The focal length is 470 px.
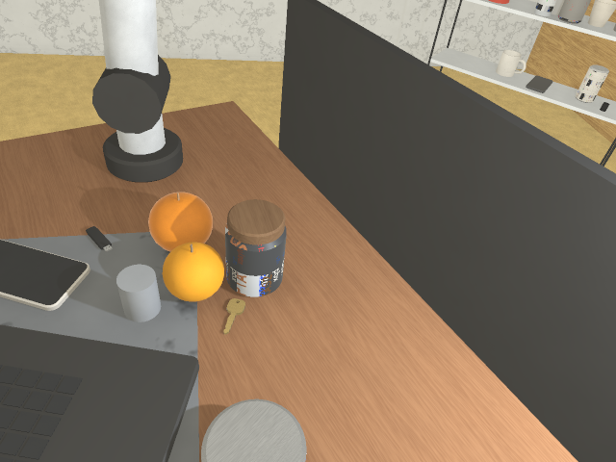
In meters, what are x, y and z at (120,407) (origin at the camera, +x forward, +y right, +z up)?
(0.413, -0.165, -0.156)

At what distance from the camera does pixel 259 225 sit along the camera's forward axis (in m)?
0.482

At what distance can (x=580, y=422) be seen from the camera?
55.1cm

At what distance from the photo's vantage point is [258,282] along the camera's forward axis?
51.4cm

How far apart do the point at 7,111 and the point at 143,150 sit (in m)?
2.118

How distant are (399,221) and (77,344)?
0.482m

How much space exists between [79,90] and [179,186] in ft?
7.342

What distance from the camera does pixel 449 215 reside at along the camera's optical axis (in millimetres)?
641

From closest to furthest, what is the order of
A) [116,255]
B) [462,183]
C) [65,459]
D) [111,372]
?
[65,459] → [111,372] → [116,255] → [462,183]

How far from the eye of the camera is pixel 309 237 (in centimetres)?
62.3

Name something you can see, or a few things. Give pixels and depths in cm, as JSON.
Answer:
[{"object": "plug", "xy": [99, 239], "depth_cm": 57.4}, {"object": "cylinder", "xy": [139, 293], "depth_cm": 46.6}, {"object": "jar", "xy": [255, 247], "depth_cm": 48.2}, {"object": "key", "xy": [234, 311], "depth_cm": 51.5}]

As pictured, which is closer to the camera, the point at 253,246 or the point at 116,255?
the point at 253,246

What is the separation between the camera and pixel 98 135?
757 mm

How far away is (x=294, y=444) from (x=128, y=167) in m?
0.448

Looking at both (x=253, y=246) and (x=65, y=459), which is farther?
(x=253, y=246)

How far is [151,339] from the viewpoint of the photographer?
48.1 cm

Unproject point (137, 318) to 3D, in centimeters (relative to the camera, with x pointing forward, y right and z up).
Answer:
(49.1, -17.9, -9.1)

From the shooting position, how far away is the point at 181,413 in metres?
0.416
